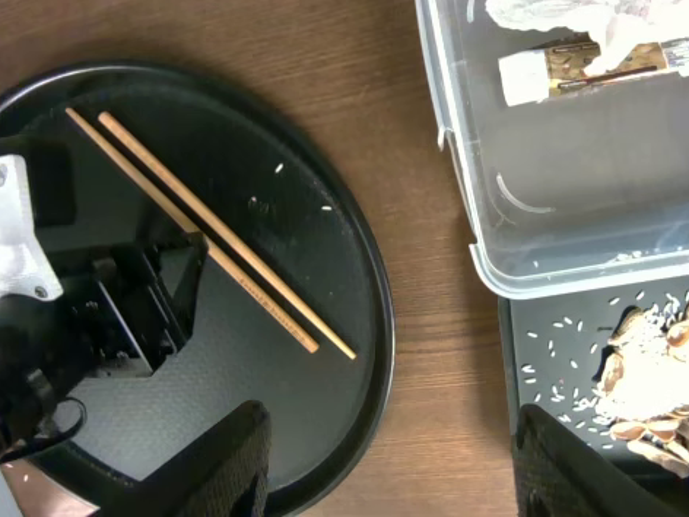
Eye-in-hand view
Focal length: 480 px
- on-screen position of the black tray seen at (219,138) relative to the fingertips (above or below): Above
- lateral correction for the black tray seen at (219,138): Left
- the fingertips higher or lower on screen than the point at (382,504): Higher
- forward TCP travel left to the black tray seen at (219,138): 10 inches
